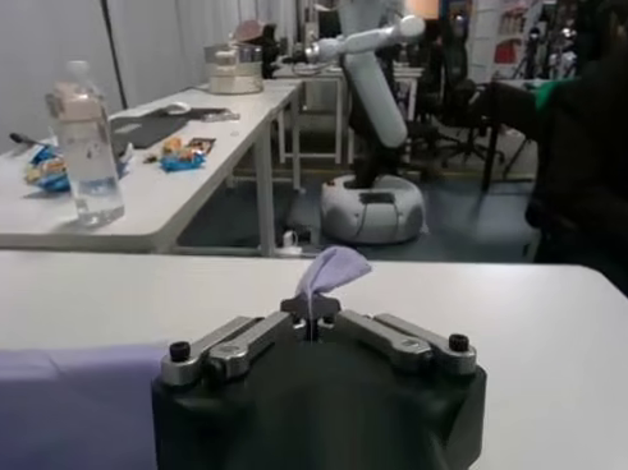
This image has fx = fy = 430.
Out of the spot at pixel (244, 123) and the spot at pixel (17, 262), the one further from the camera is the spot at pixel (244, 123).
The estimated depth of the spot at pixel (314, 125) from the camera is 16 ft.
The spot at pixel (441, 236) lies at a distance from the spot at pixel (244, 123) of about 5 ft.
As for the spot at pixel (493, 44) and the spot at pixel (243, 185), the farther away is the spot at pixel (493, 44).
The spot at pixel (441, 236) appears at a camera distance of 8 ft.
